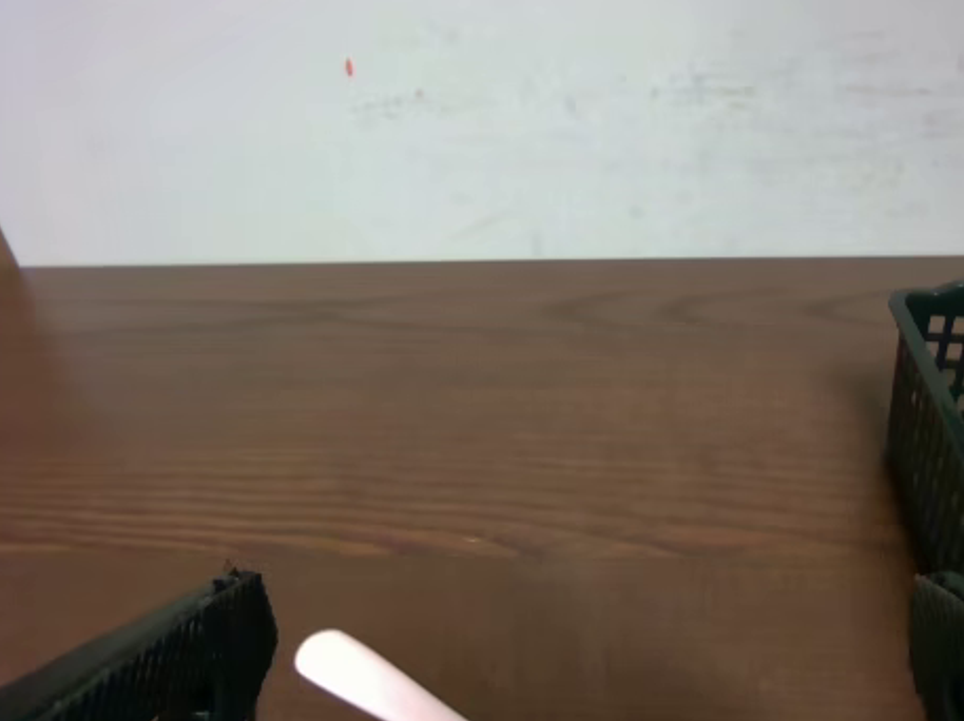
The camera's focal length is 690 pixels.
For the fingertips to meet the white spoon, what sideways, vertical and forward/back shift is required (cm)? Round it. Use signs: + is left and down and forward.
(10, 15, 12)
